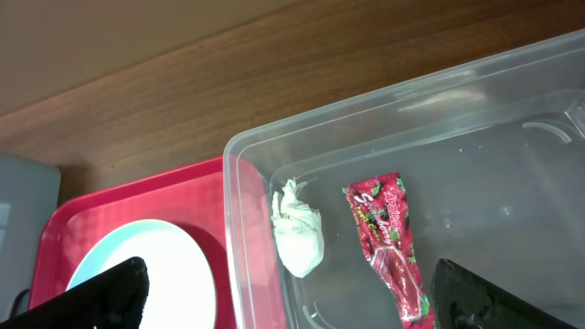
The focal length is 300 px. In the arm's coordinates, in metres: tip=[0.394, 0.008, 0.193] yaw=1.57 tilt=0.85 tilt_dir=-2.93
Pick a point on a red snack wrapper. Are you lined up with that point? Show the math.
Red snack wrapper: pixel (377, 195)
Spot straight below the gripper: (339, 282)
Error right in the image ≈ 0.041 m
Error up in the image ≈ 0.077 m
Image right, in the arm's axes = (cos(yaw), sin(yaw)) = (cos(1.57), sin(1.57)) = (0.001, 1.000)
Image up, in the arm's axes = (-sin(yaw), cos(yaw)) = (-1.000, 0.001)
Move = error right × image right + error up × image up = 0.041 × (0.001, 1.000) + 0.077 × (-1.000, 0.001) = (-0.077, 0.041) m
New position = tip + move = (0.394, 0.008) + (-0.077, 0.041) = (0.317, 0.049) m
Length of the move = √((-0.077)² + 0.041²) = 0.087 m
Lined up (within 0.02 m)? 0.087 ≥ 0.02, so no
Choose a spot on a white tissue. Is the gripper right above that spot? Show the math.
White tissue: pixel (295, 218)
Spot straight below the gripper: (339, 282)
Error right in the image ≈ -0.035 m
Error up in the image ≈ 0.054 m
Image right, in the arm's axes = (cos(yaw), sin(yaw)) = (cos(1.57), sin(1.57)) = (0.001, 1.000)
Image up, in the arm's axes = (-sin(yaw), cos(yaw)) = (-1.000, 0.001)
Move = error right × image right + error up × image up = -0.035 × (0.001, 1.000) + 0.054 × (-1.000, 0.001) = (-0.054, -0.035) m
New position = tip + move = (0.394, 0.008) + (-0.054, -0.035) = (0.340, -0.027) m
Length of the move = √((-0.054)² + (-0.035)²) = 0.064 m
Lined up (within 0.02 m)? 0.064 ≥ 0.02, so no
